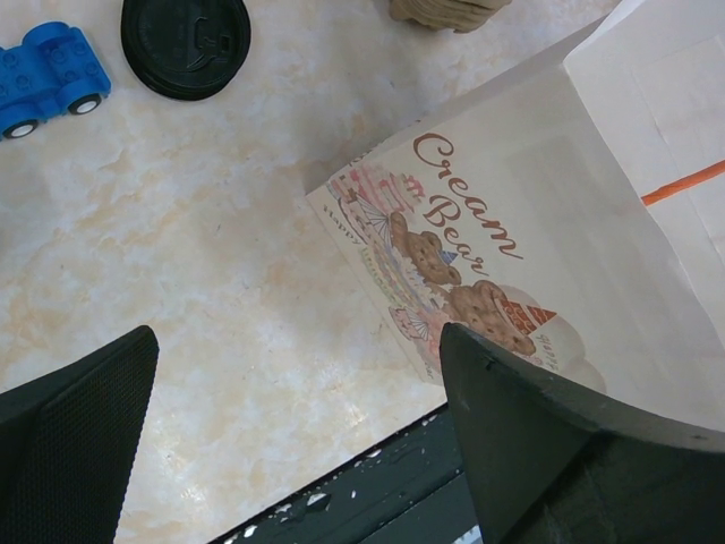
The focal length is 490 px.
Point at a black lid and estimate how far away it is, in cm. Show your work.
Pixel: (185, 34)
Edge pixels: (124, 50), (247, 50)
Size in the image = 247 − 124 = 123 px
Actual size ≈ 9.1 cm
Depth = focal length × actual size ÷ size in the image = 490 × 9.1 ÷ 123 = 36.3 cm
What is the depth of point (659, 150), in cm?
27.6
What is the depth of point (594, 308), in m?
0.241
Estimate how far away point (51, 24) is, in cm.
34.3
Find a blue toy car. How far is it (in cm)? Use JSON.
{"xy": [37, 79], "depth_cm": 33.3}
